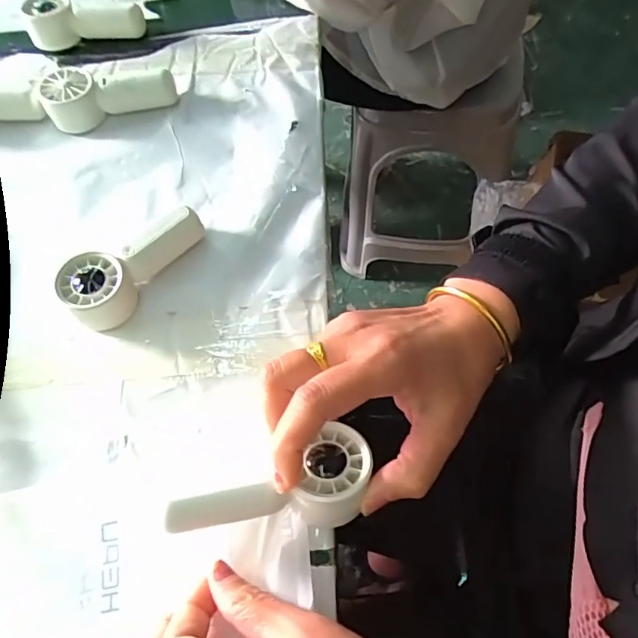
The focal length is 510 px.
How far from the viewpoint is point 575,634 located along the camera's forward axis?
0.291m

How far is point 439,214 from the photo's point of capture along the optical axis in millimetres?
1315

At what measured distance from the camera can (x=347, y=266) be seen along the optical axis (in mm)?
1241

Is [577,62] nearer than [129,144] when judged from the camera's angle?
No

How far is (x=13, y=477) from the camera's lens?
0.312 m

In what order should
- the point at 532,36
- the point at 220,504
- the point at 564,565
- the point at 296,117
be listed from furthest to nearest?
the point at 532,36 → the point at 296,117 → the point at 564,565 → the point at 220,504

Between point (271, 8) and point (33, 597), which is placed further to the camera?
point (271, 8)

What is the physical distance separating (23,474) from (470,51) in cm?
68.1

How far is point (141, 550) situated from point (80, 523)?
1.65 inches

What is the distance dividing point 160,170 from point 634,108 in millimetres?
346

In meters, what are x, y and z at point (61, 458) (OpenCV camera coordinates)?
(-0.160, 0.087, 0.317)

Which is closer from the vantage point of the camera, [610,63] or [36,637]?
[36,637]

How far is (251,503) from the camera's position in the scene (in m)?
0.255

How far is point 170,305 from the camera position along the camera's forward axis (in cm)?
36.5

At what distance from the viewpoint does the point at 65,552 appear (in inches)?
11.50

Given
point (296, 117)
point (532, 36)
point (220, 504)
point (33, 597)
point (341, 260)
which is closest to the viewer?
point (220, 504)

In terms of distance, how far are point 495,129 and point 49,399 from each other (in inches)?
31.58

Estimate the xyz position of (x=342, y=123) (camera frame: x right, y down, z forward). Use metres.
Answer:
(0.065, -0.541, 1.410)

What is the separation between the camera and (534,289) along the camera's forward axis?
29.6 centimetres

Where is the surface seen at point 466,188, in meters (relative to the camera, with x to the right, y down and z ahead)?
(0.382, -0.338, 1.315)

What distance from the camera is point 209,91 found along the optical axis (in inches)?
18.31

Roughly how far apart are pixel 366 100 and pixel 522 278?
58.4cm

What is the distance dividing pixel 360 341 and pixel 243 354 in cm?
11.0
